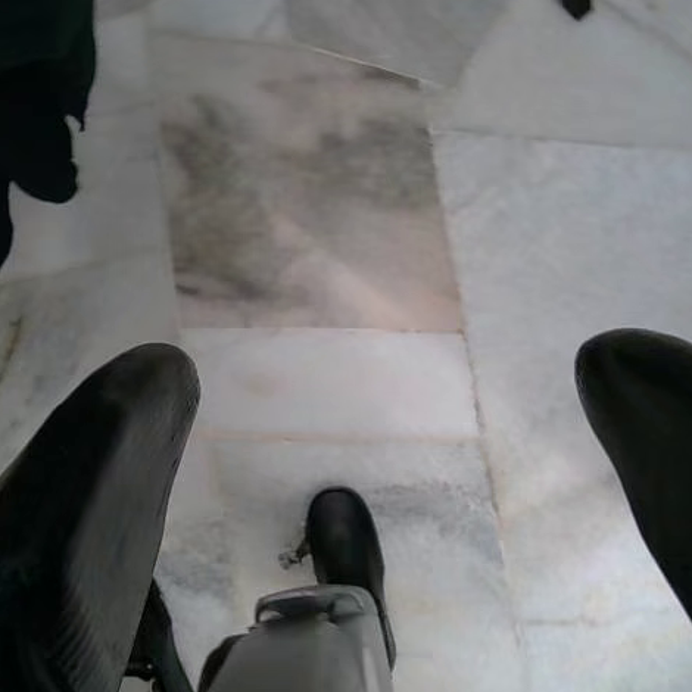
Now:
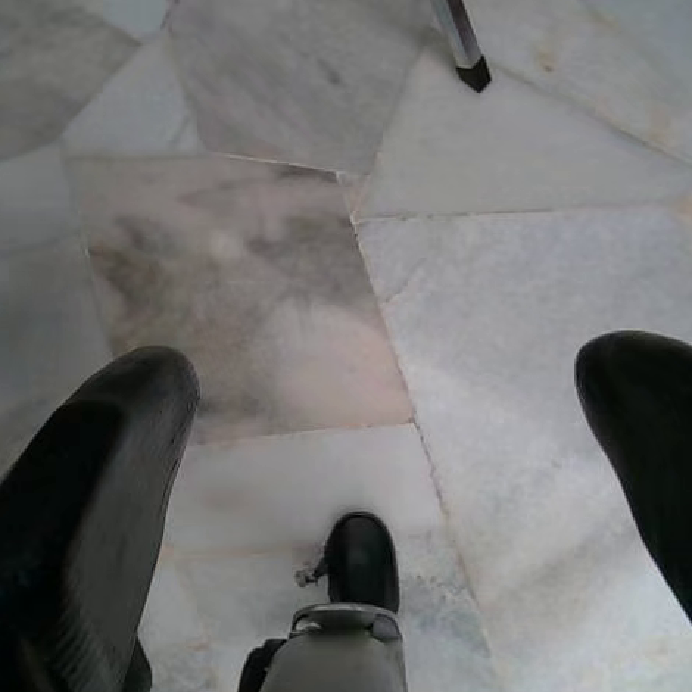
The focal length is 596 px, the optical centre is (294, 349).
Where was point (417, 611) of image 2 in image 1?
[439, 516]
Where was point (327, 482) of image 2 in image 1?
[368, 380]
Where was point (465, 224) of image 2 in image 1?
[543, 148]
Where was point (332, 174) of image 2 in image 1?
[416, 82]
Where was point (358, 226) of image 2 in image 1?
[435, 136]
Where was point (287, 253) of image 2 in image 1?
[360, 153]
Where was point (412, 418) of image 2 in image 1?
[461, 330]
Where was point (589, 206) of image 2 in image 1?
[669, 148]
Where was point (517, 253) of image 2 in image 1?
[590, 184]
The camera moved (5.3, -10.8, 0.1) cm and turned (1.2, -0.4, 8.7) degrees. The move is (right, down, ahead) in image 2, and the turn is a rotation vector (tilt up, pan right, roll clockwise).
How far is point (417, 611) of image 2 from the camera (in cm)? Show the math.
In image 1: (439, 516)
Lens distortion: small
Corrected for the turn = (439, 516) rotated by (-1.2, 0.4, -8.7) degrees = (469, 505)
Shift in y = 505 - 611 = -106 px
Pixels from centre = 505 - 349 = 156 px
Depth = (focal length × move down - pixels from centre × move ahead) / shift = (596 × (-10.8) - 156 × 0.1) / (-106) = (-6436.8 - 15.6) / (-106) = -6452.4 / (-106) = 60.9 cm
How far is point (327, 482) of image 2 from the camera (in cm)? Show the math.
In image 1: (368, 380)
Lens distortion: small
Corrected for the turn = (368, 380) rotated by (-1.2, 0.4, -8.7) degrees = (377, 381)
Shift in y = 381 - 482 = -101 px
Pixels from centre = 381 - 349 = 32 px
Depth = (focal length × move down - pixels from centre × move ahead) / shift = (596 × (-10.8) - 32 × 0.1) / (-101) = (-6436.8 - 3.2) / (-101) = -6440 / (-101) = 63.8 cm
